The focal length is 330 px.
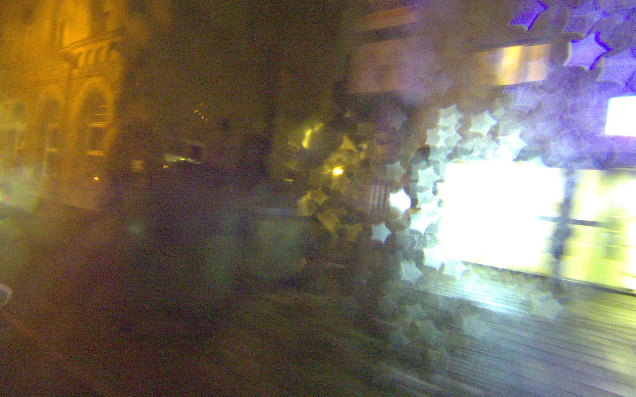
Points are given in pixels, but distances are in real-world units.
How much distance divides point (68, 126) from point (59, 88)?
1.70 metres

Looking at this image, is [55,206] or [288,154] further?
[288,154]

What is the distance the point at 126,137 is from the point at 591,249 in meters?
13.1

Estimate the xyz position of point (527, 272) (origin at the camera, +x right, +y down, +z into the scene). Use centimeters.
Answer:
(552, 165, 865)

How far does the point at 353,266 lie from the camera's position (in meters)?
6.16

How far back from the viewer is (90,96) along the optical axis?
11.0 m

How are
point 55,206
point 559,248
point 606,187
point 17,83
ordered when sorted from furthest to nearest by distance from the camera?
point 17,83
point 55,206
point 606,187
point 559,248

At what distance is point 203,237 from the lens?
3175 millimetres

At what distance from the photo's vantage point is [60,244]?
21.3 feet

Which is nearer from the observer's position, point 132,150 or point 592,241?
point 592,241

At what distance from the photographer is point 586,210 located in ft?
26.8

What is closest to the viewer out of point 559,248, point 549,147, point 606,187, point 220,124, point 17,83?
point 559,248

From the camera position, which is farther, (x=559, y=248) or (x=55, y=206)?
(x=55, y=206)

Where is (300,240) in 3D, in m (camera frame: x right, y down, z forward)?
(-0.30, 0.50, 5.22)

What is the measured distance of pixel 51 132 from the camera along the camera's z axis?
43.4ft

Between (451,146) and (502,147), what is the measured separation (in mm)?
1321

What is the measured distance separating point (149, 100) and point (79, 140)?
3139 mm

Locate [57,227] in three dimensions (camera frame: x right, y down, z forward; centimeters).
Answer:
(-621, 47, 774)

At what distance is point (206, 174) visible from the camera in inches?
357

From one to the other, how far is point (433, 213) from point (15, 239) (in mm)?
9941

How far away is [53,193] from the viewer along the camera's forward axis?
37.8ft

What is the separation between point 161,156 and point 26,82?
8268mm

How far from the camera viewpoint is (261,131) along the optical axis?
15.1 m
